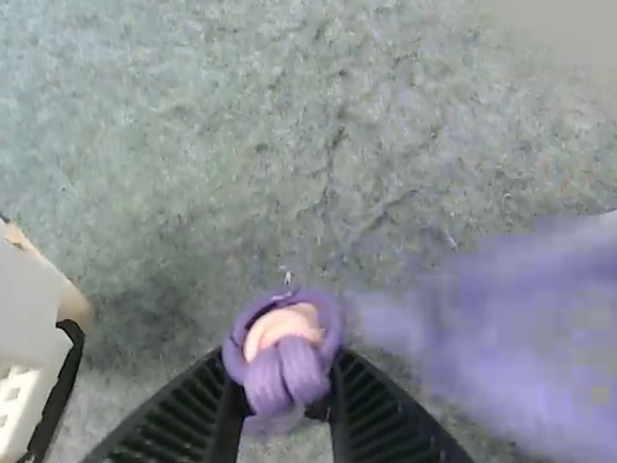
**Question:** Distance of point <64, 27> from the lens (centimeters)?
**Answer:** From where the picture was taken, point <64, 27> is about 28.7 centimeters away.

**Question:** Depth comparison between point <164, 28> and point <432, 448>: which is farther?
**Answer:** For point <164, 28> versus point <432, 448>, the deeper object is point <164, 28>.

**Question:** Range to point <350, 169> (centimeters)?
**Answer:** Along the camera's viewing axis, point <350, 169> is 24.9 centimeters out.

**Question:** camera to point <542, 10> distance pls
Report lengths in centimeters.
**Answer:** Looking through the camera, point <542, 10> is about 26.9 centimeters away.

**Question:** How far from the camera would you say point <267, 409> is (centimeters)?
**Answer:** The scene depth at point <267, 409> is 10.6 centimeters.

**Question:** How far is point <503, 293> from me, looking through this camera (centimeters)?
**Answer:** The depth of point <503, 293> is 22.6 centimeters.

